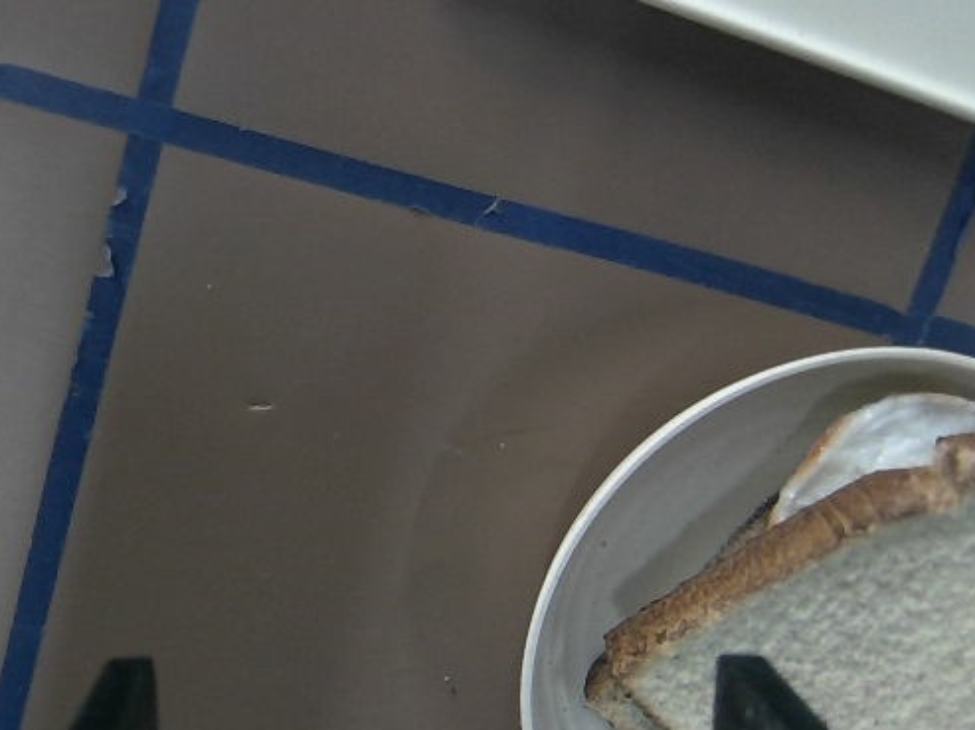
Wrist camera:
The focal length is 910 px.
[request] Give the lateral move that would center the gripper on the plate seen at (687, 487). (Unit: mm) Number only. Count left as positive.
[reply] -86
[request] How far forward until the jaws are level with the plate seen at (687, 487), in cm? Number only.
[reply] 11.3
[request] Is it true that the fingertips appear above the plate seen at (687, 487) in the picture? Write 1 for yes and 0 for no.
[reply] 0
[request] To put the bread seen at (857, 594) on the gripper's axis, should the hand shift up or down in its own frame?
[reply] down
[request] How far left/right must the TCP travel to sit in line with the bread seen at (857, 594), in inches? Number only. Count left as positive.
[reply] -5.0
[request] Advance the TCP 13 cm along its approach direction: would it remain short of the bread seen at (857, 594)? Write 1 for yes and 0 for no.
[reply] 0
